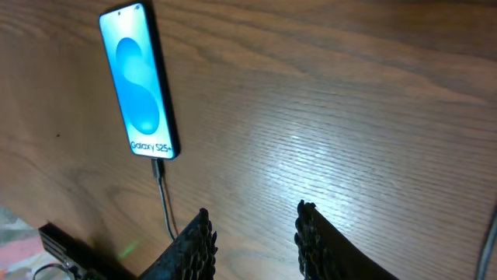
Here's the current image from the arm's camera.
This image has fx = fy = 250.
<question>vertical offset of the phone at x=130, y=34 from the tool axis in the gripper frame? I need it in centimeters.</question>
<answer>6.2 centimeters up</answer>
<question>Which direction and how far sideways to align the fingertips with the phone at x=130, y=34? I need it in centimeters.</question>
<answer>11.6 centimeters to the left</answer>
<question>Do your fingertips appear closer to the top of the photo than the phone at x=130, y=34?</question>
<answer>no</answer>
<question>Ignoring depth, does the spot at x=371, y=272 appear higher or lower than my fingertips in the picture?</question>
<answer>lower</answer>
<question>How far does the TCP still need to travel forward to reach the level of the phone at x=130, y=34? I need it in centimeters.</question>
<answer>around 19.5 centimeters</answer>
